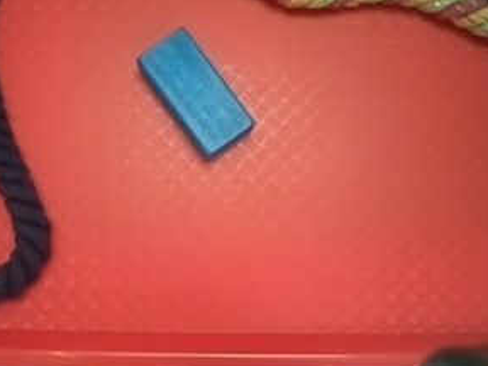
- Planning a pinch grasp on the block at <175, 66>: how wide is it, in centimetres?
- About 3.0 cm.
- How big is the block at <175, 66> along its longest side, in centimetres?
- Approximately 6.2 cm.
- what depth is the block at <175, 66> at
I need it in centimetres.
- The depth is 28.2 cm.
